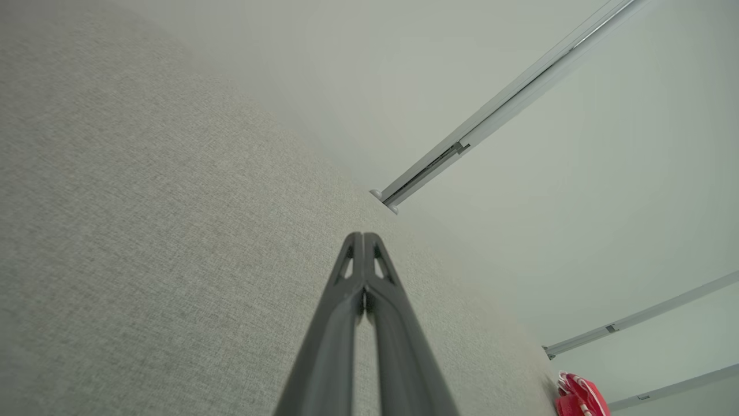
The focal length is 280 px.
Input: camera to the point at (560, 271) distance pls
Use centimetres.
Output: About 96.8 centimetres
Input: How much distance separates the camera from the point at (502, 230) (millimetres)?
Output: About 887 millimetres
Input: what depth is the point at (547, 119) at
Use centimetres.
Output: About 68.6 centimetres
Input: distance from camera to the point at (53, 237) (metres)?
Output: About 0.142 metres
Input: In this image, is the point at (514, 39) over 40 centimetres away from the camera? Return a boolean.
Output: True
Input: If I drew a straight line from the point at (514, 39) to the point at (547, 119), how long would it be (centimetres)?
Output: About 21.1 centimetres
